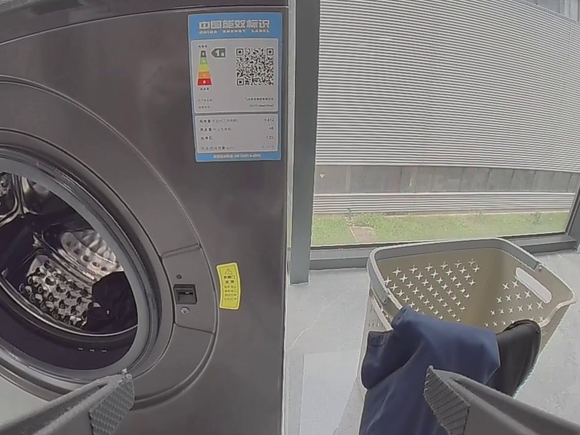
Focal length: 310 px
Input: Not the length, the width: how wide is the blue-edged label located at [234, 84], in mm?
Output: I'd put it at 66 millimetres.
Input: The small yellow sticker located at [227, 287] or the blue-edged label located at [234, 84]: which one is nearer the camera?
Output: Should be the blue-edged label.
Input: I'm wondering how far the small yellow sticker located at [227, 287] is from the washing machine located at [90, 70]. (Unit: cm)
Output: Somewhere around 21.7 centimetres.
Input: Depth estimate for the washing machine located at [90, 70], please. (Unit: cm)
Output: Maybe 20.2 centimetres.
